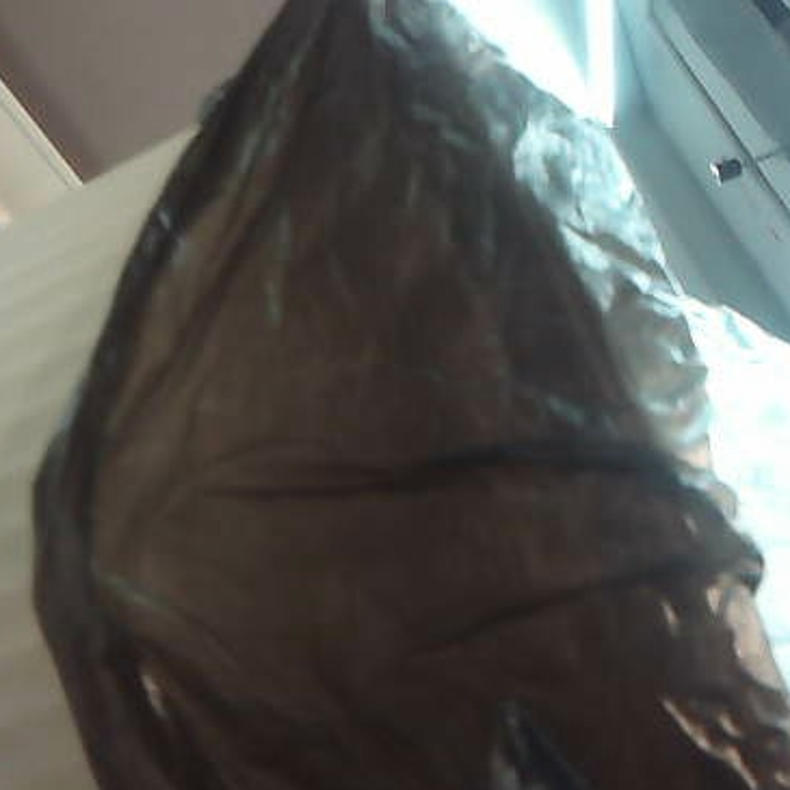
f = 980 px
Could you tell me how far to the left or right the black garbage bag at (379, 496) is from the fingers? From here, 0.018 meters to the right.
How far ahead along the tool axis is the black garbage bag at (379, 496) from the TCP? I'd say 0.036 meters.
